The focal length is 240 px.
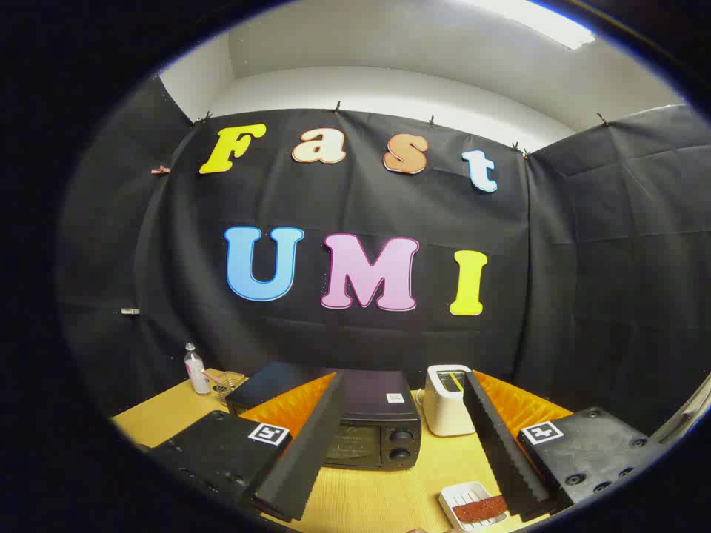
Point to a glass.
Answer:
[228,383]

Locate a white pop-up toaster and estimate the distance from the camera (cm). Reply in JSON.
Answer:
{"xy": [447, 400], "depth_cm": 41.3}

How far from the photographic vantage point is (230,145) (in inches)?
36.58

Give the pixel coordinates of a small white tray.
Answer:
[453, 497]

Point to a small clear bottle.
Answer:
(195, 369)

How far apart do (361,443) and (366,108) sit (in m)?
1.505

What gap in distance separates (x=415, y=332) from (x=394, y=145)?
939 mm

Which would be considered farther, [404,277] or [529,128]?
[529,128]

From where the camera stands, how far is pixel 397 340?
33.80 inches

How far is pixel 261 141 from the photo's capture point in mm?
945

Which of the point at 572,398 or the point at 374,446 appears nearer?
the point at 374,446

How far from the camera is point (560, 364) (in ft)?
2.223

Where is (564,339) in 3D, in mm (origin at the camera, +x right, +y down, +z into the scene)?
(862, 355, 694)

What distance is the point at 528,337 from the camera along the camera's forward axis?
2.788ft

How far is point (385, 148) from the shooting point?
38.51 inches

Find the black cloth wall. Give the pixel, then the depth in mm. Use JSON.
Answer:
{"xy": [589, 259], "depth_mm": 636}

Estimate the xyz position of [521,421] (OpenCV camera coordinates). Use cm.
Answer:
(6.6, 7.8, 6.5)

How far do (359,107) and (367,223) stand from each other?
810mm

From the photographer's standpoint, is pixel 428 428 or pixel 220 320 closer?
pixel 428 428

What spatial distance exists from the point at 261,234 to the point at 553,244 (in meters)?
1.267

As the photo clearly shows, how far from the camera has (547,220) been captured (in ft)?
2.877

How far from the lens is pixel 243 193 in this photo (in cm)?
90.9

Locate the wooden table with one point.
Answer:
(375, 500)
